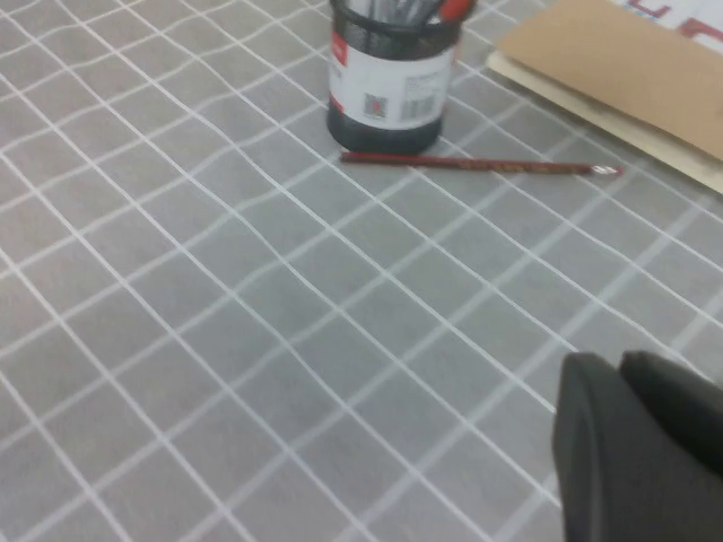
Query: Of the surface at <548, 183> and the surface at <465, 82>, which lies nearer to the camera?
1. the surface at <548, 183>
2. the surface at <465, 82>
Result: 1. the surface at <548, 183>
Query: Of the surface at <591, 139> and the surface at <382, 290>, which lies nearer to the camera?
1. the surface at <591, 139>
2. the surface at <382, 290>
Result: 2. the surface at <382, 290>
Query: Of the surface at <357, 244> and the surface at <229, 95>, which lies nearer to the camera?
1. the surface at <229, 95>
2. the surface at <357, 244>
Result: 2. the surface at <357, 244>
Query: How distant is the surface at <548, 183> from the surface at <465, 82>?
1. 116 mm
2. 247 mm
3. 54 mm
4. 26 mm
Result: 1. 116 mm
